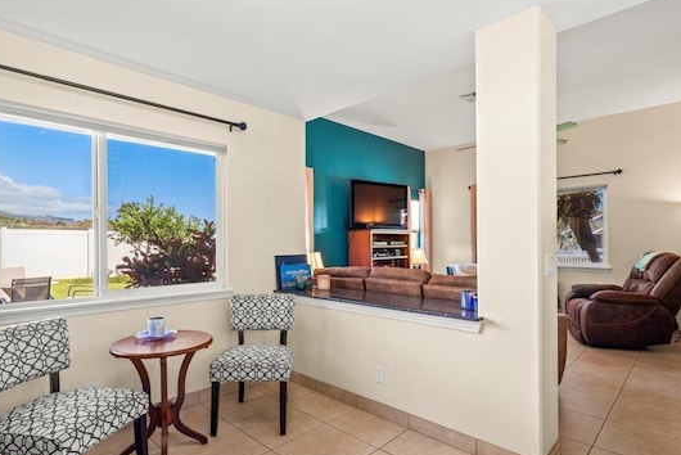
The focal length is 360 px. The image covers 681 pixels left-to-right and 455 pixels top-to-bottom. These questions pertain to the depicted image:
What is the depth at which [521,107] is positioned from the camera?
2.06 meters

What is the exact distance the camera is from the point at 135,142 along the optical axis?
285 centimetres

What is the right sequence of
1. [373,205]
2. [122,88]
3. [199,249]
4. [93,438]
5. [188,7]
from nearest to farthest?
[93,438], [188,7], [122,88], [199,249], [373,205]

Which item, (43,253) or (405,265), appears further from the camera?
(405,265)

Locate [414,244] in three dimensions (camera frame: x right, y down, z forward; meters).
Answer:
(1.40, 0.34, 6.93)

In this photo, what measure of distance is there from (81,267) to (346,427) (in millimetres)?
2200

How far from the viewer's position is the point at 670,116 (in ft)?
16.1

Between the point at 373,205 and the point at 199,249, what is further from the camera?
the point at 373,205

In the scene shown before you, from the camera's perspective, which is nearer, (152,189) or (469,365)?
(469,365)

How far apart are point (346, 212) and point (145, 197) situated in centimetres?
311

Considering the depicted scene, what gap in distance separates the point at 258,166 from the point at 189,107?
2.49 feet

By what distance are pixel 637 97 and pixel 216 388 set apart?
5451 millimetres

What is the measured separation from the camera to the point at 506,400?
6.74 feet

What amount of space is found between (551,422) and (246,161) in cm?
301

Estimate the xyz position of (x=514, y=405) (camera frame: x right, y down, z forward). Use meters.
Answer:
(0.98, 1.01, 2.02)

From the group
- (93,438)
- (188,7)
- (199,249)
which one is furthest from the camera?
(199,249)

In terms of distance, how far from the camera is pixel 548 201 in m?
2.10

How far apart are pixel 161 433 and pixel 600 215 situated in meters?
6.08

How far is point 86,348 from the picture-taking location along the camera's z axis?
241 centimetres

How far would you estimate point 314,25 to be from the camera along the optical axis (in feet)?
7.39

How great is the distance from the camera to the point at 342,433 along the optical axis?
96.0 inches

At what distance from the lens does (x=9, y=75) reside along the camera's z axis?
7.27 feet

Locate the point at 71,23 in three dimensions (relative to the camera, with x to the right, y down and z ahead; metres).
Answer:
(-1.60, -1.20, 2.19)
